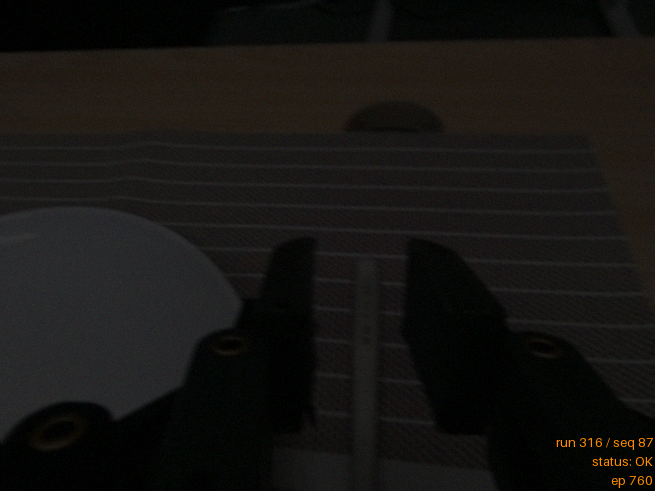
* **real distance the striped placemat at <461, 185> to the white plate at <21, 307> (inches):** 8
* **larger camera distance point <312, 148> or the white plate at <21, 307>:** point <312, 148>
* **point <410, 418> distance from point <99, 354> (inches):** 4
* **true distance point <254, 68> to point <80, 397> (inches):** 8
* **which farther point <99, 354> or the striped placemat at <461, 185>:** striped placemat at <461, 185>
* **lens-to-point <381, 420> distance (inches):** 6
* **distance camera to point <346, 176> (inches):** 8
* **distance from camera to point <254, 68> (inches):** 11
